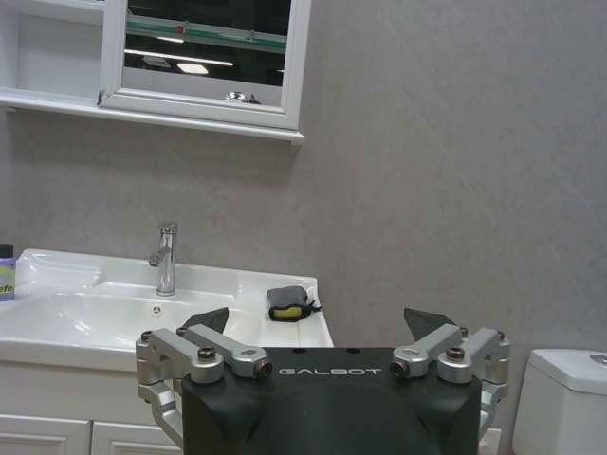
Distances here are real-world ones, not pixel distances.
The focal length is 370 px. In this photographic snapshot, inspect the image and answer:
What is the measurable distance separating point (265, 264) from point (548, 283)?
2.763 ft

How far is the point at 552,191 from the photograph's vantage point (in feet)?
3.462

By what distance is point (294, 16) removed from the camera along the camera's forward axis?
34.17 inches

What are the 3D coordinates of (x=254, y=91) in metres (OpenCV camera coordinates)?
(-0.108, -0.343, 0.911)

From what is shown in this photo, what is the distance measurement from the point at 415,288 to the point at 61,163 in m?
1.044

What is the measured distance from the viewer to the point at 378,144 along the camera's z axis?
102.0cm

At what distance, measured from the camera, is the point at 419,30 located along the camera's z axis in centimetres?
98.6

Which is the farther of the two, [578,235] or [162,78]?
[578,235]

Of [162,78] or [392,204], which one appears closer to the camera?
[162,78]

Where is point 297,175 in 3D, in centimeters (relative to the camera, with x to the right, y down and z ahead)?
(-0.3, -14.9, 101.8)

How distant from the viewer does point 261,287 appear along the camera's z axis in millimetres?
1006

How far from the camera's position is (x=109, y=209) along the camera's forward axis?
3.287ft

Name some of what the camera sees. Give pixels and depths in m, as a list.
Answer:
- towel (287, 303): 0.874 m

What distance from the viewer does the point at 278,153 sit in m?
1.008

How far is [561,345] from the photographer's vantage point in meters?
1.106

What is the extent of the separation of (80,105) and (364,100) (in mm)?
712

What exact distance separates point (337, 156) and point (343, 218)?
6.79 inches
